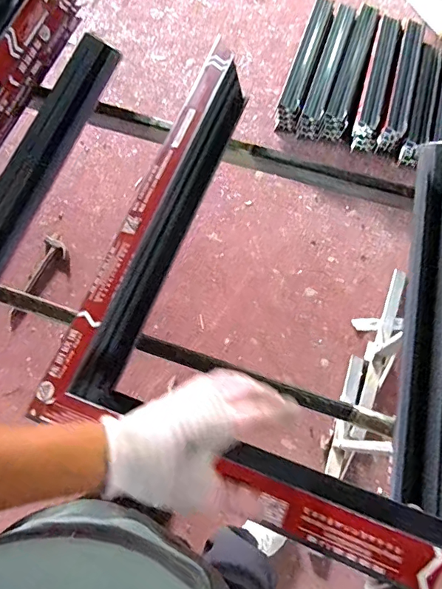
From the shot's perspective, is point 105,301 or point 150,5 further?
point 150,5

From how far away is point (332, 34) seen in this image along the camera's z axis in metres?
1.775

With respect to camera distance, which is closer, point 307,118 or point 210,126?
point 210,126

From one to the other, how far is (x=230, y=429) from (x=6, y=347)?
1367 millimetres

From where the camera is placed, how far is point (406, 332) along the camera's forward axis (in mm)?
575

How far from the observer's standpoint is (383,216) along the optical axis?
1626 mm

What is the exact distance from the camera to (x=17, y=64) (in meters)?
0.680

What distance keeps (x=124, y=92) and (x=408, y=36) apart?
1165 millimetres

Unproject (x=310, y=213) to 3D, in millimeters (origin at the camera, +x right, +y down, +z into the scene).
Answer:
(329, -298, 1626)

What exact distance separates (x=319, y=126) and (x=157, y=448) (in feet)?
5.199

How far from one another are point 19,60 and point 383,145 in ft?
4.464

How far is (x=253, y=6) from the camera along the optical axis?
6.527 feet

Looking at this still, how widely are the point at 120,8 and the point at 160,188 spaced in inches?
72.01

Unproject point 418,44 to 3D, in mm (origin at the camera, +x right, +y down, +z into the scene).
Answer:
(784, -991, 1752)

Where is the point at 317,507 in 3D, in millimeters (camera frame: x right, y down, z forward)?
(89, 196, 413)

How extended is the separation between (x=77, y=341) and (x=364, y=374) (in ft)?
3.575

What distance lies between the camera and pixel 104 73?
715mm

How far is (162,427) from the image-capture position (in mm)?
375

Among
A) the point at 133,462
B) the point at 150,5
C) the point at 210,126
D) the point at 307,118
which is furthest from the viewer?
the point at 150,5

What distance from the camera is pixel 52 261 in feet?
5.165

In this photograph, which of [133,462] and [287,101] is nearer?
[133,462]

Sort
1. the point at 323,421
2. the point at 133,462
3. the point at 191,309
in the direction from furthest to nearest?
the point at 191,309 > the point at 323,421 > the point at 133,462

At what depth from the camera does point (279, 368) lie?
4.716 ft
